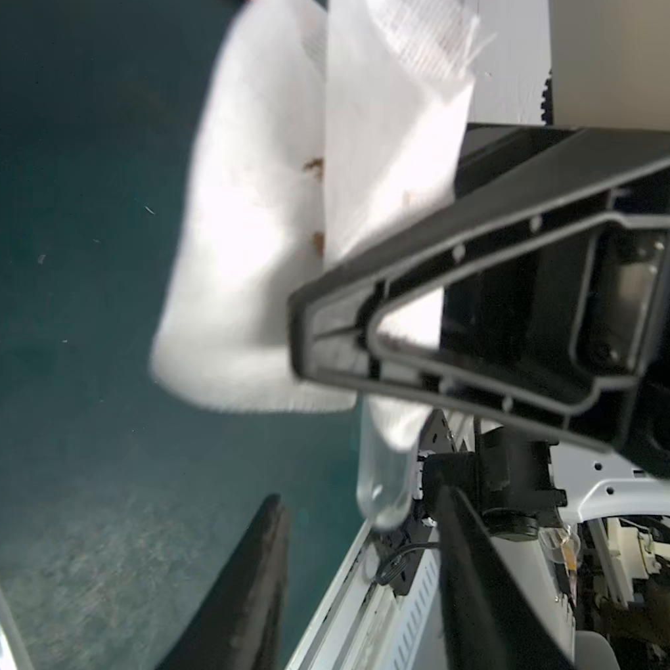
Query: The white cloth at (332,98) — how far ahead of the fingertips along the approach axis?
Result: About 0.012 m, forward only.
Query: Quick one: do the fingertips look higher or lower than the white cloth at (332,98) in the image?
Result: In the image, the fingertips appear lower than the white cloth at (332,98).
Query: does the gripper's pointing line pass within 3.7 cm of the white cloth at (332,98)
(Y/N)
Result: N
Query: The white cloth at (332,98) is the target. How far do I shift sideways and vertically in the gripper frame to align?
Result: It's 0.005 m left and 0.080 m up.
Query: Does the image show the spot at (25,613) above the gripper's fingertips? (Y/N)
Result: N.
